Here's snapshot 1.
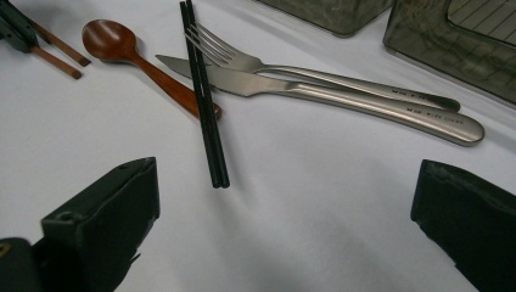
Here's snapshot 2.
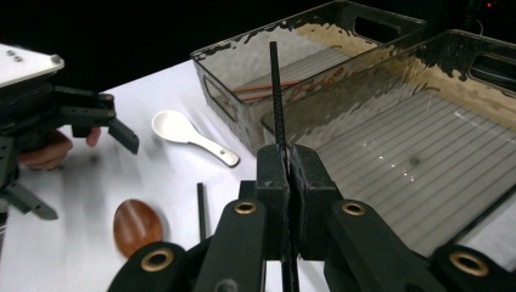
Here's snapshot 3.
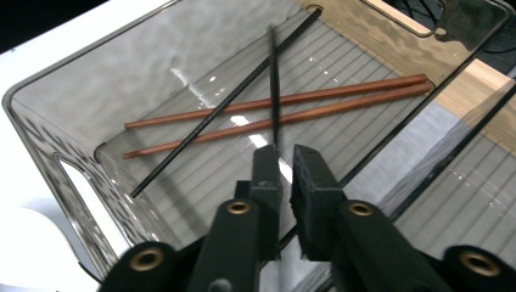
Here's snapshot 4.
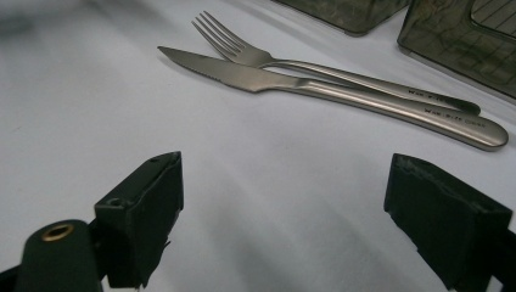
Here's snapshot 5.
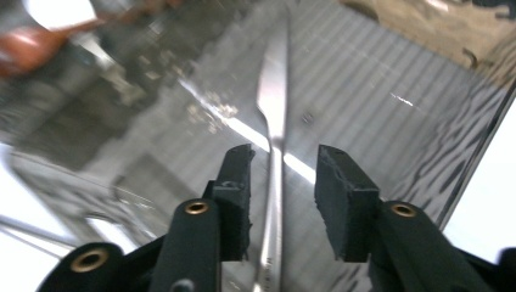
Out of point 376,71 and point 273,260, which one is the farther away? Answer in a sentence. The farther one is point 376,71.
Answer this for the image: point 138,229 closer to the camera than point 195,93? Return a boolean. true
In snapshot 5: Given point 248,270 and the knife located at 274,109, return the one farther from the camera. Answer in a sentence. The more distant is the knife located at 274,109.
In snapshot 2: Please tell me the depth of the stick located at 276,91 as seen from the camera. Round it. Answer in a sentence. The depth is 16 cm.
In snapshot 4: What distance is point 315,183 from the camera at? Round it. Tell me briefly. Somewhere near 13 cm.
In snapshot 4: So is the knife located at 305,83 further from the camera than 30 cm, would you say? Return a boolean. false
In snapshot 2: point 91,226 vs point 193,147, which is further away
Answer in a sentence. I think point 193,147.
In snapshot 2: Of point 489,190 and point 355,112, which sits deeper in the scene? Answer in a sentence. Point 355,112 is farther.
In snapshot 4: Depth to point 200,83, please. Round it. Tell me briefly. Estimated at 19 cm.
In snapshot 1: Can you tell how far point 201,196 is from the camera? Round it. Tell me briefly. Approximately 14 cm.
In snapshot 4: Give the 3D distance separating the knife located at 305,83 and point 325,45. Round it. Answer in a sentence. I get 5 cm.
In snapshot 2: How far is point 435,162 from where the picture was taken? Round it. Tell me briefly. Maybe 26 cm.
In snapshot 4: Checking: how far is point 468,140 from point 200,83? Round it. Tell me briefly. 16 cm
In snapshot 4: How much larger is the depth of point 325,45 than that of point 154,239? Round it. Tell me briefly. By about 13 cm.
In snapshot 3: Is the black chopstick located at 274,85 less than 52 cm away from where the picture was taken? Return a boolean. true
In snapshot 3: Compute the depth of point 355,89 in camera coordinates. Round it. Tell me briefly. Depth: 22 cm.
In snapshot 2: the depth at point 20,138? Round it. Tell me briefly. About 24 cm from the camera.
